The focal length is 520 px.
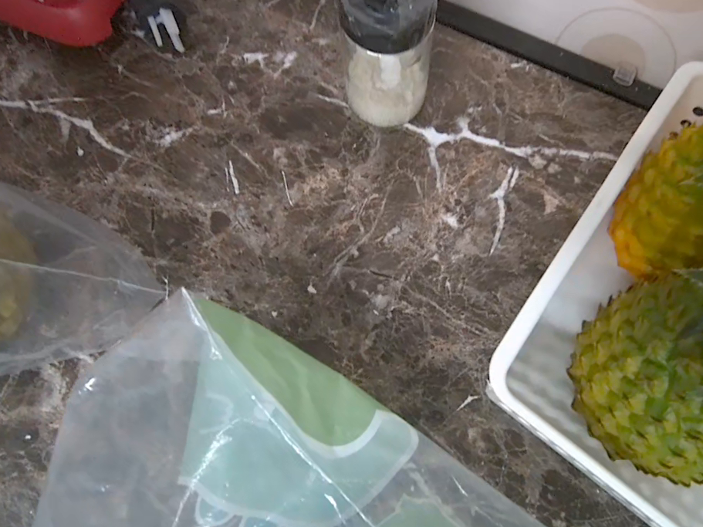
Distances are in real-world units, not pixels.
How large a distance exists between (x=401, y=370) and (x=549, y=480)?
0.124 m

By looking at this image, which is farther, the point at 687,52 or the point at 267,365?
the point at 687,52

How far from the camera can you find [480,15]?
0.467m

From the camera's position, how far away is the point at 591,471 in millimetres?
270

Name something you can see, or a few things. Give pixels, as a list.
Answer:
- green-printed bag (305,500)

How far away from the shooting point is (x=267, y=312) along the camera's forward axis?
1.265 ft

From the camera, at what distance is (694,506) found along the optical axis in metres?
0.324

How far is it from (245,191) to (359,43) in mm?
138

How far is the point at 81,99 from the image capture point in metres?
0.439

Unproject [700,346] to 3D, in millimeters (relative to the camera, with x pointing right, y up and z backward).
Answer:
(158, -35, -219)

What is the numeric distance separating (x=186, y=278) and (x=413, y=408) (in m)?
0.188

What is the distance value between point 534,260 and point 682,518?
0.191 m

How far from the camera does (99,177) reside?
1.380 ft

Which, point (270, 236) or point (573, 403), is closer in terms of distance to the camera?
point (573, 403)

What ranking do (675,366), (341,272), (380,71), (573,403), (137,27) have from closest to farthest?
1. (675,366)
2. (573,403)
3. (380,71)
4. (341,272)
5. (137,27)

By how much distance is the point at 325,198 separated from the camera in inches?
16.02

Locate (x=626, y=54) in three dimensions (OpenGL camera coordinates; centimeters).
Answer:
(24.0, 16.9, -43.4)

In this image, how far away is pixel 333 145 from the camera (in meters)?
0.418
